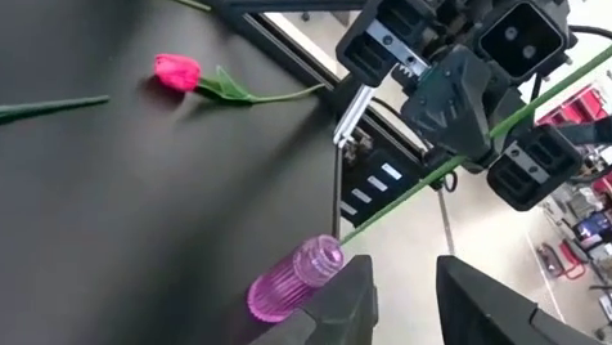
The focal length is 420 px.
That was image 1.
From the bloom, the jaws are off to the right as seen in the photo.
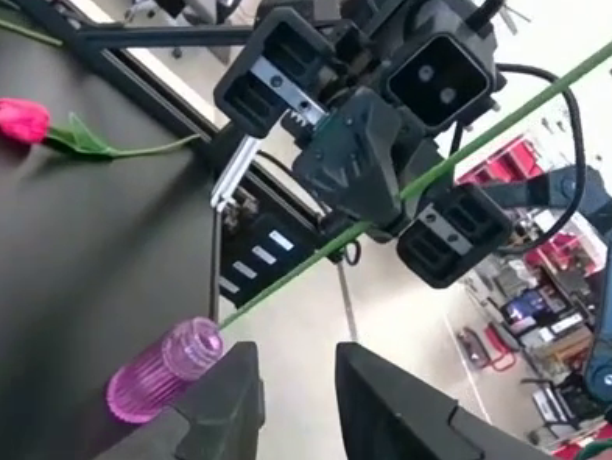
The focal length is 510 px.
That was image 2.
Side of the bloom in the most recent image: left.
